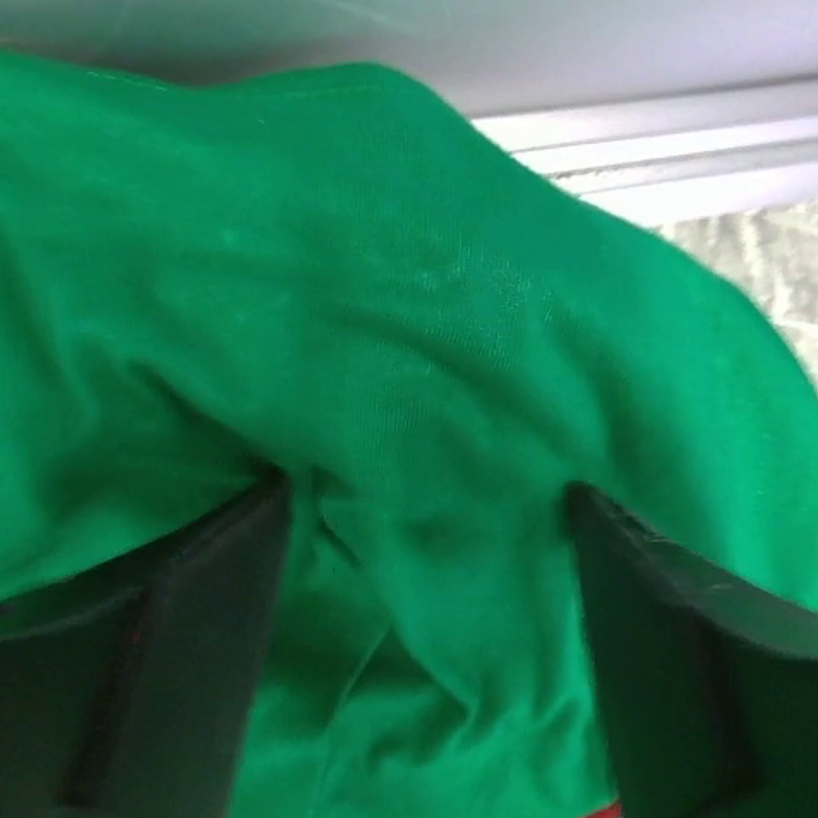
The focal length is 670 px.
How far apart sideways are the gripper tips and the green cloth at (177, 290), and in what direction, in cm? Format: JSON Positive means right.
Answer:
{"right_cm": -4.4}
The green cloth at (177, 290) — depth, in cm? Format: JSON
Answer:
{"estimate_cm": 11.9}
